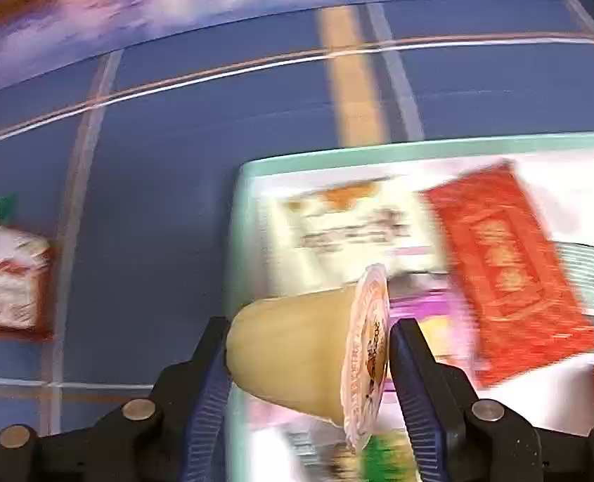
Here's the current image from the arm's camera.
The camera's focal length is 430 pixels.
Which one is less deep in the scene, the surface at x=13, y=336 or the surface at x=115, y=38?
Answer: surface at x=13, y=336
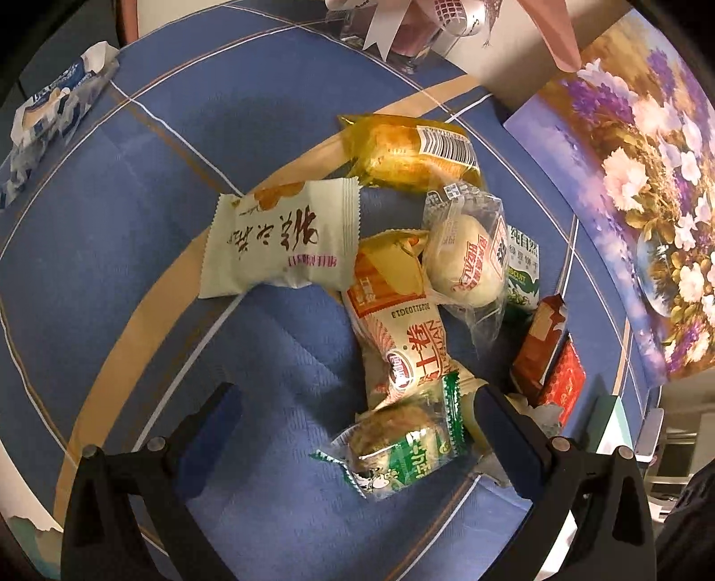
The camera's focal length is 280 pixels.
Which one is less deep in the scene, the surface at x=387, y=207 or the surface at x=482, y=248?
Answer: surface at x=482, y=248
